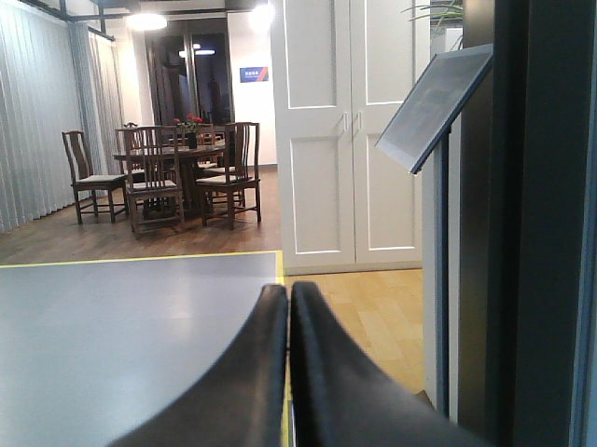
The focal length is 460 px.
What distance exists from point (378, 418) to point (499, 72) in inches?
14.70

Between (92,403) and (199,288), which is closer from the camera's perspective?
(92,403)

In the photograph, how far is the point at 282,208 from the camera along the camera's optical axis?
8.870 ft

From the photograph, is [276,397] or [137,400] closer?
[276,397]

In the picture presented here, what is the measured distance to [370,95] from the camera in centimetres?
256.4

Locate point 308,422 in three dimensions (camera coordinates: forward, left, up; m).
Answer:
(0.074, -0.004, -0.034)

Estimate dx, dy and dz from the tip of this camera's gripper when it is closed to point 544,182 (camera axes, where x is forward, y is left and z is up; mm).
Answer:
(163, -158, 46)

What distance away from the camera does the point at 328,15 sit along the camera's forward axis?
2.47 metres

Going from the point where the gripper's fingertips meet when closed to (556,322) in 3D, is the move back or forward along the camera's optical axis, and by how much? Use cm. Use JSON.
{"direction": "forward", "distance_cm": 16.9}

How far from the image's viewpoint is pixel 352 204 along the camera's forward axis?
2.69 metres

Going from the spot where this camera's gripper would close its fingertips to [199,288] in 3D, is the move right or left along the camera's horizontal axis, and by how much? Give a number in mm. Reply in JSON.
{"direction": "left", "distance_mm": 508}

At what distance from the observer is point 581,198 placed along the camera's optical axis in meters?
0.27

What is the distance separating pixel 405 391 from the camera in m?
0.07

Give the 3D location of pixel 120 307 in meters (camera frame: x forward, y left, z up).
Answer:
(2.572, 0.915, -0.556)

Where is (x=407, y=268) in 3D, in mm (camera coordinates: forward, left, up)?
(2733, -718, -363)

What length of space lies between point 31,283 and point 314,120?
216.7 cm

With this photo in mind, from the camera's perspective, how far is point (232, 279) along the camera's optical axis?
109.65 inches

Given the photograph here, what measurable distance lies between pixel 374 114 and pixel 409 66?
0.31 meters

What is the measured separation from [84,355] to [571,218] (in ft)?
7.28

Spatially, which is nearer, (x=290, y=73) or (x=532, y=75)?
(x=532, y=75)

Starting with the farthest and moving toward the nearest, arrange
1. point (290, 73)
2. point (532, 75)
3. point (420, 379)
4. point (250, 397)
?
point (290, 73), point (420, 379), point (532, 75), point (250, 397)

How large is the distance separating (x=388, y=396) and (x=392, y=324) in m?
2.14

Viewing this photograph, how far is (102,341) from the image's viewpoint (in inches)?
86.85

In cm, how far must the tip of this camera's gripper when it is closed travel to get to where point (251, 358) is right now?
4.0

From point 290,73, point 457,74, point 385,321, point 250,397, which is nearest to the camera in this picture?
point 250,397

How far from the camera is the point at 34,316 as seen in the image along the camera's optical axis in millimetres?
2593

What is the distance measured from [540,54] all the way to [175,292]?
2.60 metres
